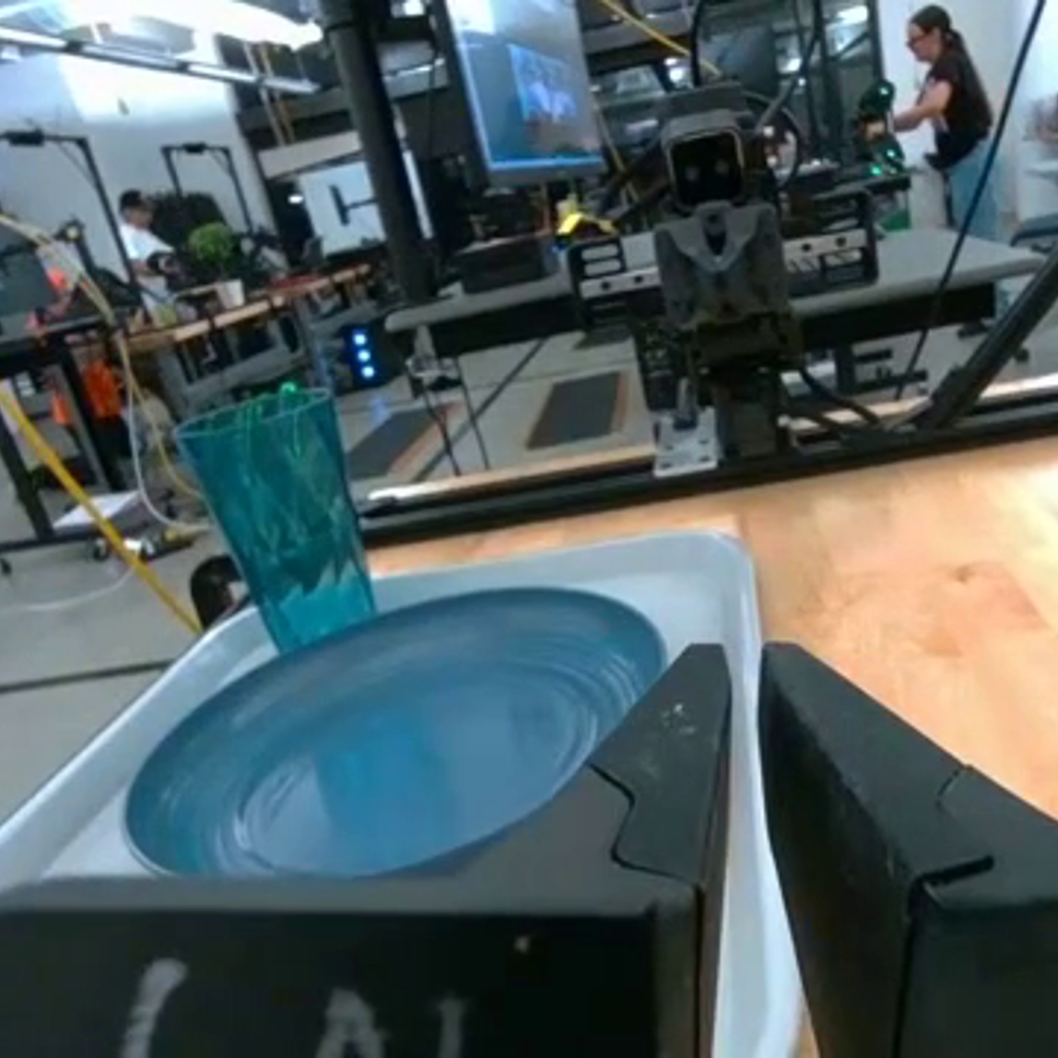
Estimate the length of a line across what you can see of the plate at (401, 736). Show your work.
Real span ≈ 24.1 cm
Opposite edges: (136, 848), (656, 636)
Span in the image = √((656 − 136)² + (848 − 636)²) = 562 px
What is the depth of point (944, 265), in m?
1.06
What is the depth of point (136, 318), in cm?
427.4
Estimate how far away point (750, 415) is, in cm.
75.1
